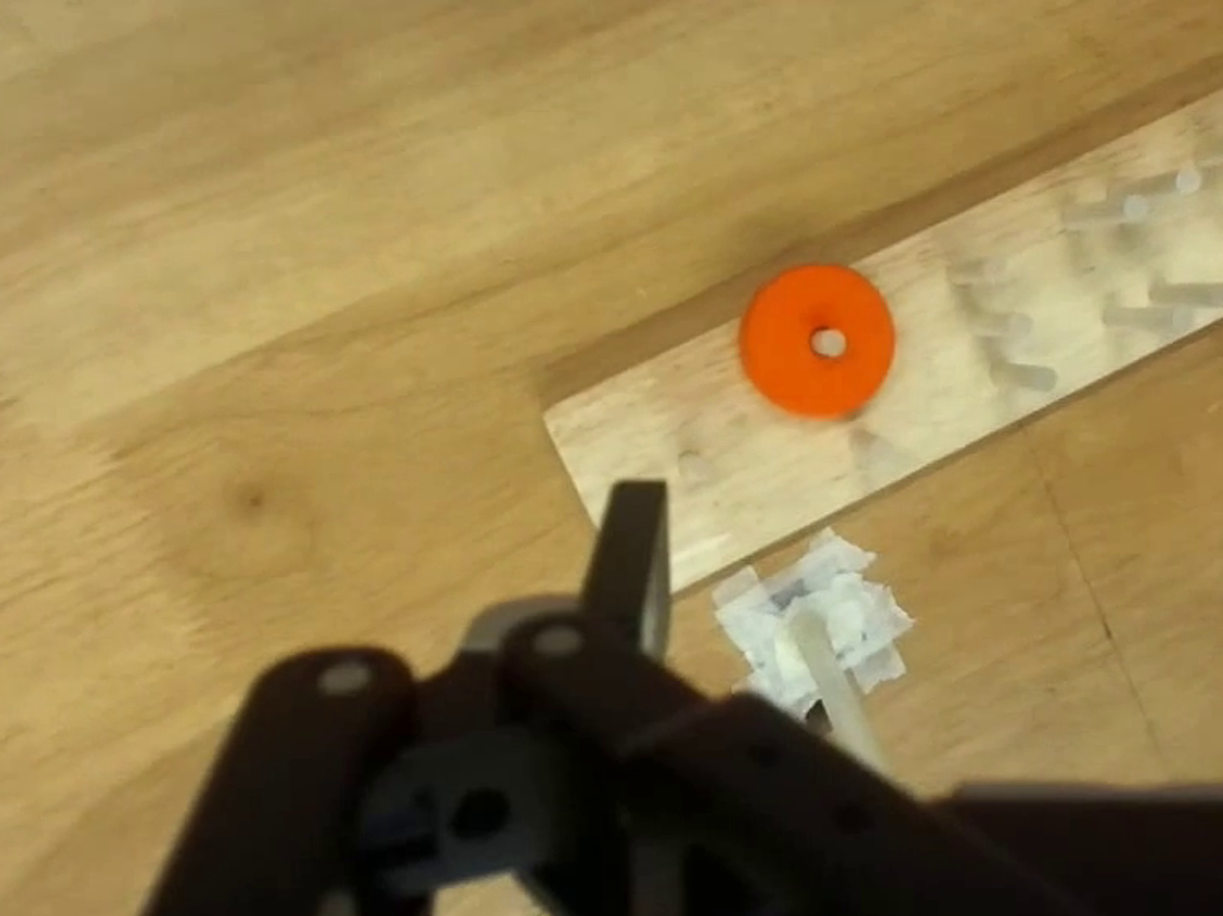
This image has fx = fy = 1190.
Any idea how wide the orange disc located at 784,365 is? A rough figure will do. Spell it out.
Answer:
thirty-nine millimetres
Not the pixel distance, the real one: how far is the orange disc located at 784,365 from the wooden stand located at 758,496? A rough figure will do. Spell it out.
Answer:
thirty-three millimetres
